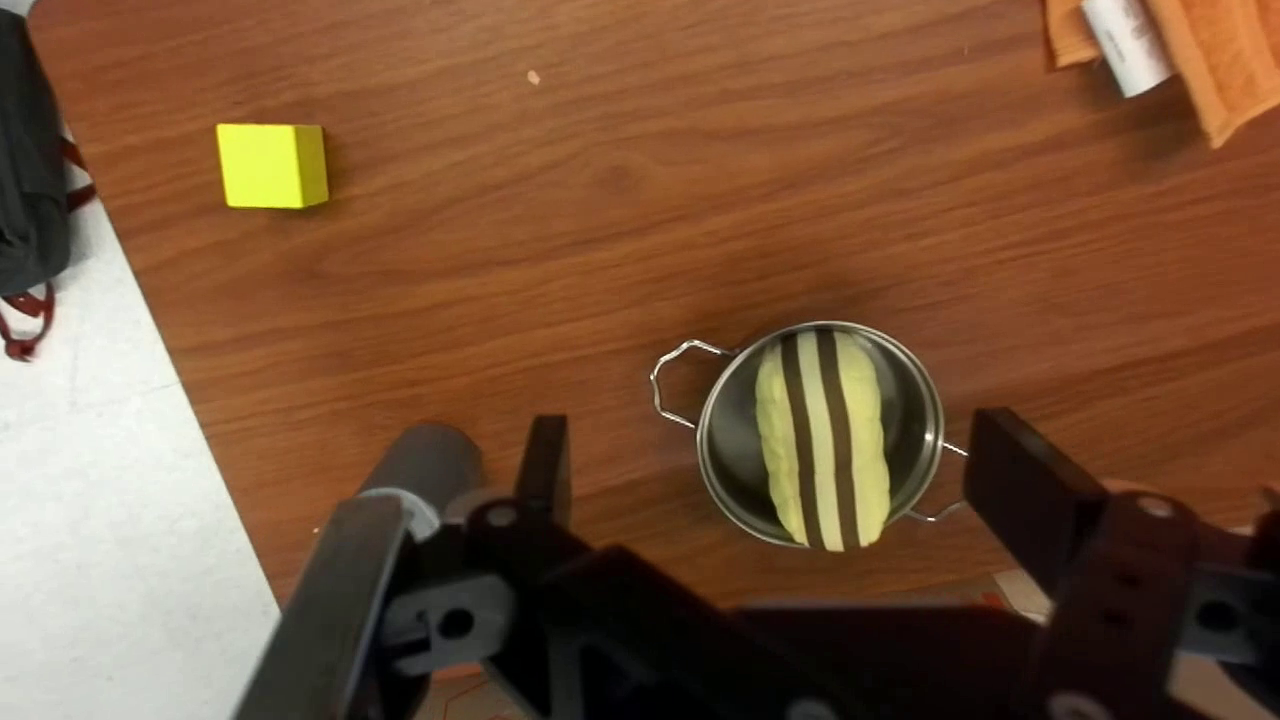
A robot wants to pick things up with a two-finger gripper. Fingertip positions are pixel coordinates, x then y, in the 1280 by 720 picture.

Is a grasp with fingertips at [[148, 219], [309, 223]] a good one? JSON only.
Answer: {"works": false, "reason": "finger_hits_object"}

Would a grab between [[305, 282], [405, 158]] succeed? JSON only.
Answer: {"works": false, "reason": "slips"}

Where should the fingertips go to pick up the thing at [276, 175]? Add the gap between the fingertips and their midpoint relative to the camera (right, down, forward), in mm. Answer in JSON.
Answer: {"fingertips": [[234, 213], [358, 128]], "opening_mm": 65, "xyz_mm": [-142, -78, 299]}

